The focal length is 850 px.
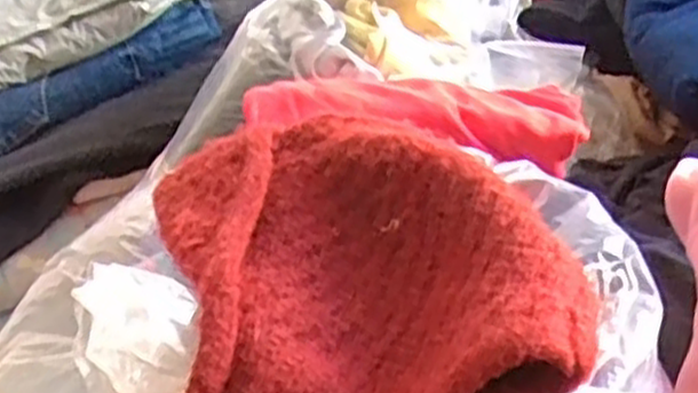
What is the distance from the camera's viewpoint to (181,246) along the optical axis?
46.0cm

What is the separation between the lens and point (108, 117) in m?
0.907

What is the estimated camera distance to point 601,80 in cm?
85.2

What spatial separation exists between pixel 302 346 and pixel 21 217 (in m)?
0.565

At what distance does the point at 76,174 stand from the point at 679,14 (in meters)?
0.620

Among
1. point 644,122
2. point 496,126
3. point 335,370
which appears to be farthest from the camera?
point 644,122

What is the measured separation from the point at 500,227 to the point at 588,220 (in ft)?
0.281

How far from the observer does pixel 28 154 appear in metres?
0.893

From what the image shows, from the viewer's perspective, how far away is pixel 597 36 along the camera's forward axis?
86.5cm

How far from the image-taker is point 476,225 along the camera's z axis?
439 mm

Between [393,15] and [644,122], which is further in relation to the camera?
[644,122]

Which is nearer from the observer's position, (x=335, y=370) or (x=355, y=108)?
(x=335, y=370)

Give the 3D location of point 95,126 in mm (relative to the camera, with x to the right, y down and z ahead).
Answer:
(-265, -74, 901)

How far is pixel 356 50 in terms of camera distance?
74.6 centimetres

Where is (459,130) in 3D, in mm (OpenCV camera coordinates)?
(77, -46, 592)

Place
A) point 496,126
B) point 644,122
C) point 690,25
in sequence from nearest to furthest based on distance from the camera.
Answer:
point 496,126
point 690,25
point 644,122

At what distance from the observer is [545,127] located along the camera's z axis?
1.942 feet

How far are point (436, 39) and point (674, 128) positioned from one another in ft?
0.852

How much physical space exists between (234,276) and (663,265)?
0.348 metres

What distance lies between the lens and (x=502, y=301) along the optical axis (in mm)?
393

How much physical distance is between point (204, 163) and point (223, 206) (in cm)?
4.8

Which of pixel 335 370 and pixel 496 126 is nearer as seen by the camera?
pixel 335 370

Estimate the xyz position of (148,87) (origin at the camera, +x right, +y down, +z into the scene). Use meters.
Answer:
(-0.224, -0.122, 0.956)
